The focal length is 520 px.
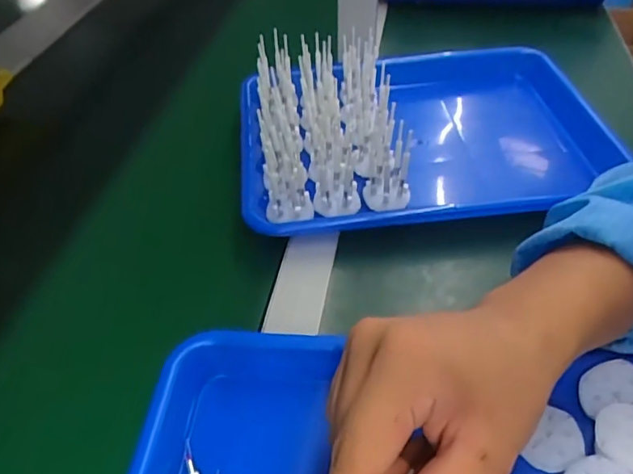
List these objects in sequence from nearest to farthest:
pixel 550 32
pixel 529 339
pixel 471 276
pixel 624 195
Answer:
pixel 529 339
pixel 624 195
pixel 471 276
pixel 550 32

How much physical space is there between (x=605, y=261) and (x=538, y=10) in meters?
0.57

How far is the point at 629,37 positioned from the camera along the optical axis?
4.178 ft

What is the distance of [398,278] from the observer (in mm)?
392

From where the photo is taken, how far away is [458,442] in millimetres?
203

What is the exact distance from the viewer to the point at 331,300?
0.37 meters

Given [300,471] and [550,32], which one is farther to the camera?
[550,32]

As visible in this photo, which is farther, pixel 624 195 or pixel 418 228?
pixel 418 228

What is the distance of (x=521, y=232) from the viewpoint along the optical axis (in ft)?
1.39

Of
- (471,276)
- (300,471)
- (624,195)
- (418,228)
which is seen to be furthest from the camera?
(418,228)

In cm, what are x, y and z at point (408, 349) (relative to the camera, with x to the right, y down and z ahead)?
(3.6, 4.4, 20.3)

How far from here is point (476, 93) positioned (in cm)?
58.0

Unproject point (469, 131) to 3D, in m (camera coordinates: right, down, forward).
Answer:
(0.158, -0.109, 0.532)

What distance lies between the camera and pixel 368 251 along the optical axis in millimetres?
412

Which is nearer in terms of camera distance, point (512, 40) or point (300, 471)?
point (300, 471)

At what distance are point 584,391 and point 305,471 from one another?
167mm

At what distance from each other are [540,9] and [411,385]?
0.69 metres

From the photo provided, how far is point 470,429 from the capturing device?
20.5 centimetres

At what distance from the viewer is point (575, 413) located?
0.992ft

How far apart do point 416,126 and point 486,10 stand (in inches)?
12.83

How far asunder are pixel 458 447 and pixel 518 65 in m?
0.48

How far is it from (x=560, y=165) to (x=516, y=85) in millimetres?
114

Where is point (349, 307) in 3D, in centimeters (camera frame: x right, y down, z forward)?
(2.4, 5.1, 37.3)
